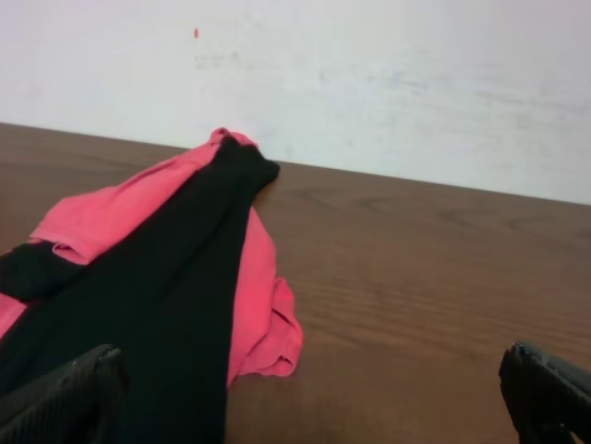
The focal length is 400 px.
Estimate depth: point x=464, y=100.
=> 0.551 meters
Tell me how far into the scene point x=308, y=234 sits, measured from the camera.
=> 0.451 meters
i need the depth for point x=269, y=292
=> 0.340 meters
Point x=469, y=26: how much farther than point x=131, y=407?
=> 0.258 meters
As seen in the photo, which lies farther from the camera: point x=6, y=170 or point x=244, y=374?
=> point x=6, y=170
